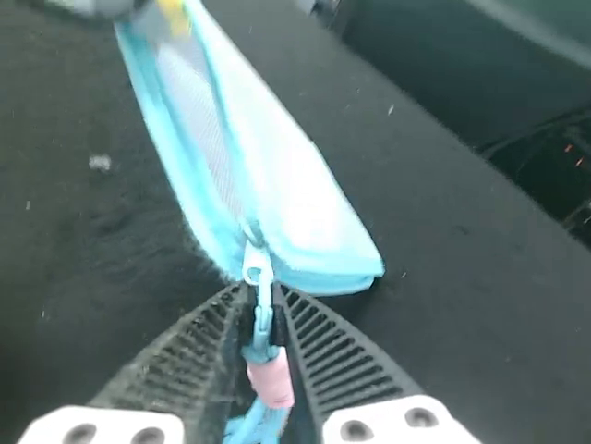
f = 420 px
[INFO] camera range to the spot at (126, 178) (cm): 28.9
[INFO] relative depth the spot at (440, 267) wrt the spot at (85, 231) (cm): 7.9
[INFO] measured depth of the spot at (169, 292) (cm): 24.5
[INFO] the spot at (405, 273) depth (cm): 31.6
[INFO] the spot at (367, 134) / the spot at (78, 91) distance (cm): 26.2
[INFO] the spot at (367, 134) depth estimate (cm): 42.4
[INFO] the spot at (78, 91) depth from viewpoint (cm): 33.0
